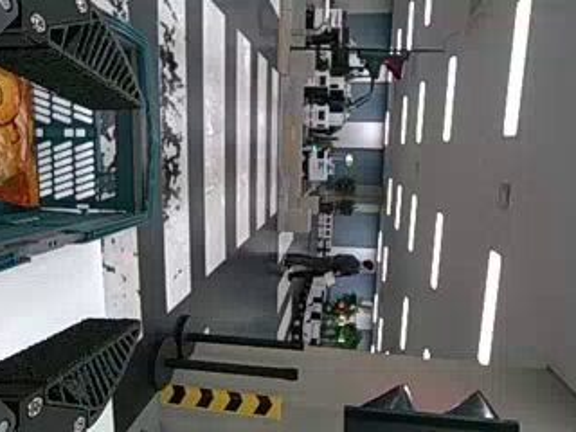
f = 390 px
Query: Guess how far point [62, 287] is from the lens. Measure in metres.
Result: 0.53 metres.
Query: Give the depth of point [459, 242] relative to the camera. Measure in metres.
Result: 5.15 metres.
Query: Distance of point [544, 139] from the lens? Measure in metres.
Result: 3.12 metres.
